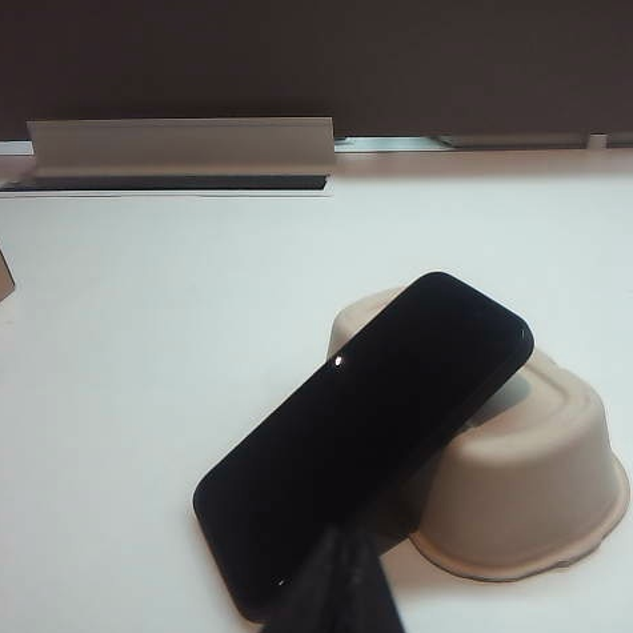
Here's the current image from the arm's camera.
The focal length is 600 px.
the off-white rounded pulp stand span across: 4 inches
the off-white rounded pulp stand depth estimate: 10 inches
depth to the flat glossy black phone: 10 inches
